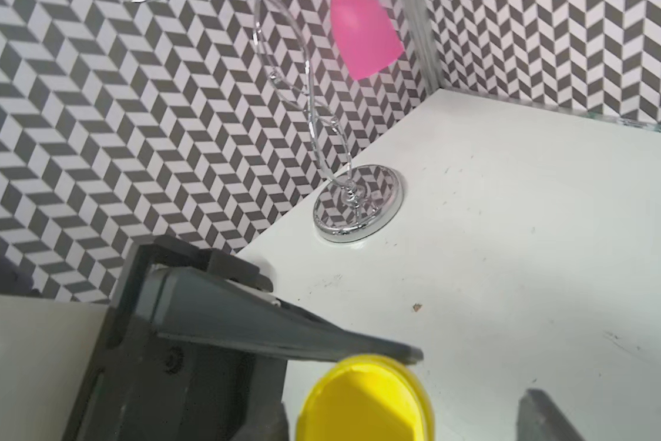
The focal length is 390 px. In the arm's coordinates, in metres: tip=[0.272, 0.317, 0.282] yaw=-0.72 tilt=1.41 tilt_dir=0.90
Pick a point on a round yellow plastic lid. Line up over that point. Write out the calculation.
Round yellow plastic lid: at (364, 438)
Where the gripper would land: (396, 417)
Gap right in the image ~ -0.007 m
Gap up in the image ~ -0.005 m
Image right, in the arm's axes = (cos(yaw), sin(yaw)) = (cos(-0.72), sin(-0.72)) = (0.752, -0.659)
Image up, in the arm's axes = (-sin(yaw), cos(yaw)) = (0.659, 0.752)
Move = gap right * image right + gap up * image up = -0.007 * (0.752, -0.659) + (-0.005) * (0.659, 0.752) = (-0.009, 0.001) m
New position = tip + move = (0.272, 0.317) + (-0.009, 0.001) = (0.263, 0.318) m
Distance to move = sqrt((-0.009)**2 + 0.001**2) = 0.009 m
Lined up before the move (within 0.02 m)? 0.009 < 0.02, so yes
